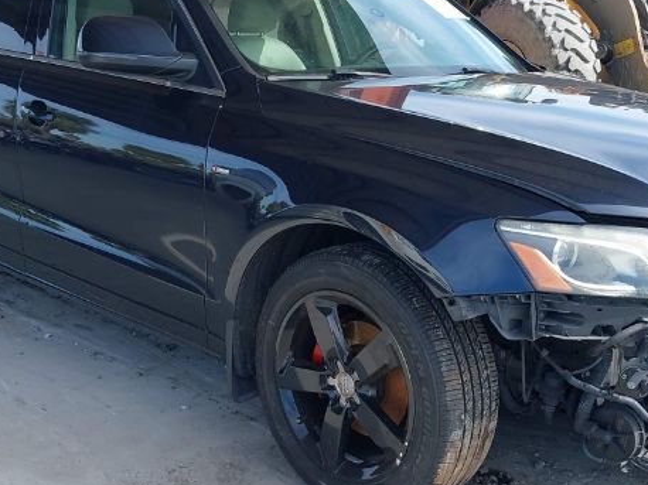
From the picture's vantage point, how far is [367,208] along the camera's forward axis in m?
2.98

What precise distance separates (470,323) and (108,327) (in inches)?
101

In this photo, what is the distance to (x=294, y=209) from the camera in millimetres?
3168

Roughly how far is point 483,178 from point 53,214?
2.05 meters

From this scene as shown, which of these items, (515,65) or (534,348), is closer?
(534,348)

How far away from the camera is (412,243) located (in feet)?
9.35

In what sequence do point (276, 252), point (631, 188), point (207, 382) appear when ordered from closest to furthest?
1. point (631, 188)
2. point (276, 252)
3. point (207, 382)

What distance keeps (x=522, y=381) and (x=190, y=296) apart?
1.27 m

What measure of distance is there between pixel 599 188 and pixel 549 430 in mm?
1353

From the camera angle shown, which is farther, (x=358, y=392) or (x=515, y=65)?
(x=515, y=65)

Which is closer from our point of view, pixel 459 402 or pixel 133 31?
pixel 459 402

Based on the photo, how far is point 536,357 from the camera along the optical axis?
298cm

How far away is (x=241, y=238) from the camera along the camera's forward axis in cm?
334

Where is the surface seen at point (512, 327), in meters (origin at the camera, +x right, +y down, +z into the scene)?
(0.52, 0.23, 2.73)

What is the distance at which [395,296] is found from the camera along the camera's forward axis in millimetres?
2914

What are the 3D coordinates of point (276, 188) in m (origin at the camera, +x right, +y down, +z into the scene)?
(-0.15, -0.17, 3.23)

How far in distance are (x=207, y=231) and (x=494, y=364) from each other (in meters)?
1.12

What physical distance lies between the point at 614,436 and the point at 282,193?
1263 mm

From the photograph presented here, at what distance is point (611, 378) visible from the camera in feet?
9.35

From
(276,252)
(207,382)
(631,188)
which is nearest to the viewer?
(631,188)

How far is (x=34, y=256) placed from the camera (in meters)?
4.33

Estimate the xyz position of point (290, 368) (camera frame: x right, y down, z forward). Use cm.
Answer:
(-11, 42, 329)

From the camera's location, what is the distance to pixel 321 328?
317 cm
